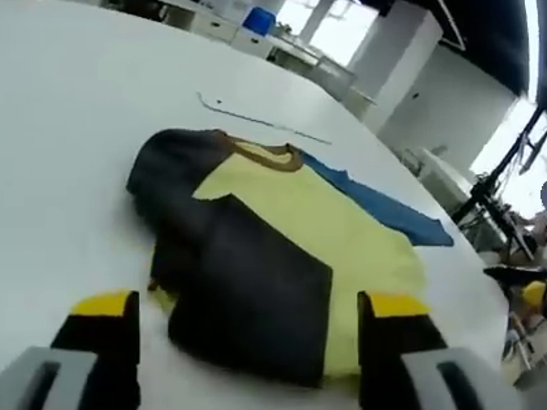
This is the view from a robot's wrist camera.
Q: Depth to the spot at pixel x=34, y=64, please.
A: approx. 22.1cm
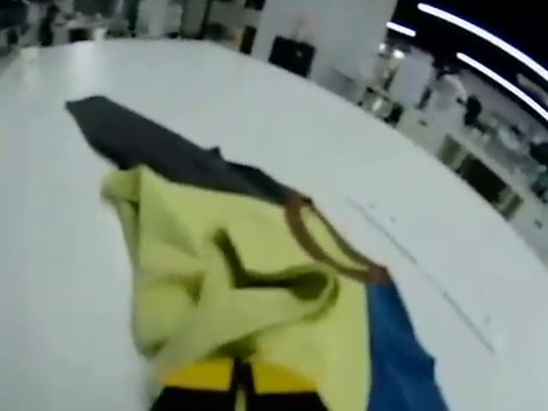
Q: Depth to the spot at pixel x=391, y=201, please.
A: approx. 43.2cm
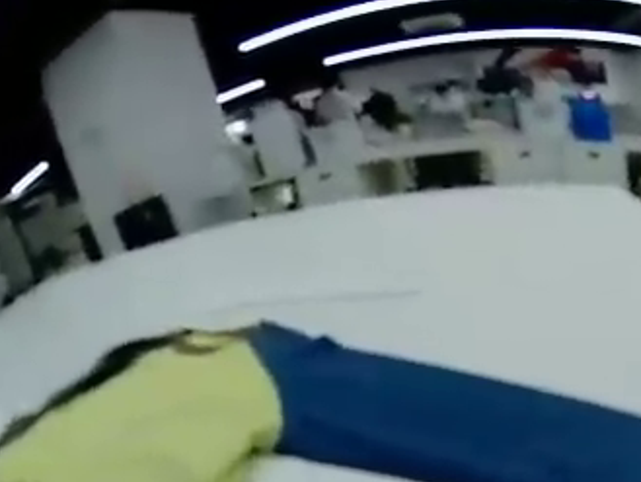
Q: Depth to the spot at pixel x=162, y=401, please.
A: approx. 36.8cm
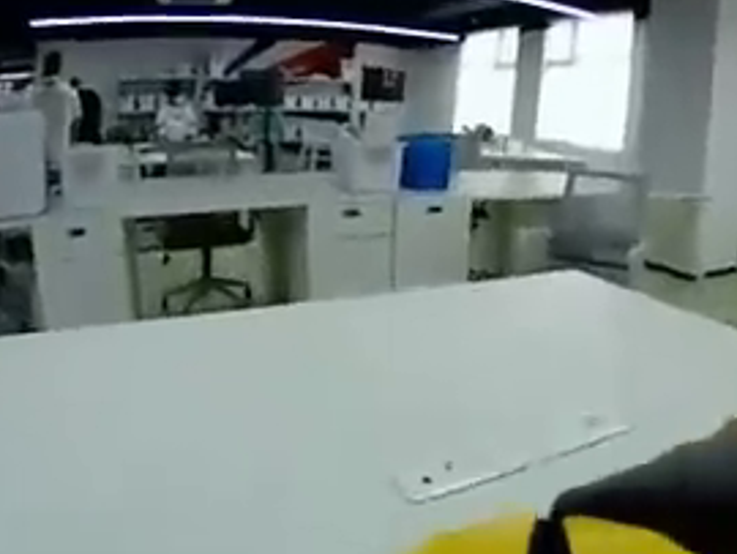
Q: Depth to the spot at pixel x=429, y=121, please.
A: approx. 661.9cm
